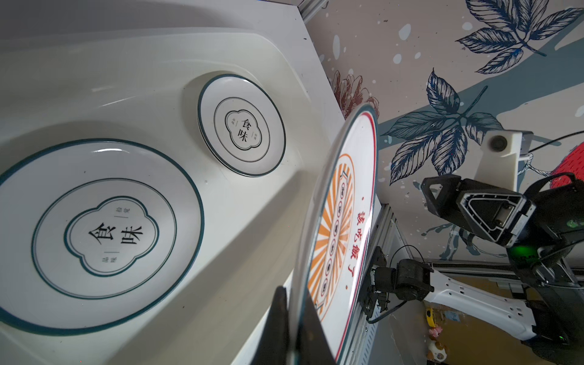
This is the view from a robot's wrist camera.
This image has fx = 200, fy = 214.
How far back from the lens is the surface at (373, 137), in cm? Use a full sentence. The z-distance from the camera to the surface at (373, 137) is 17.9 centimetres.
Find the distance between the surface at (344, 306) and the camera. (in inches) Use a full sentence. The surface at (344, 306) appears at a camera distance of 7.4 inches.
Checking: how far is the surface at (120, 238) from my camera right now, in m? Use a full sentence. The surface at (120, 238) lies at roughly 0.226 metres from the camera.
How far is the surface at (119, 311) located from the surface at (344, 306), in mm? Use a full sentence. The distance of the surface at (119, 311) from the surface at (344, 306) is about 224 millimetres.
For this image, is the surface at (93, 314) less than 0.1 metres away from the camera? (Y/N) N
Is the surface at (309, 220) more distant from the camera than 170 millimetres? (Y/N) N
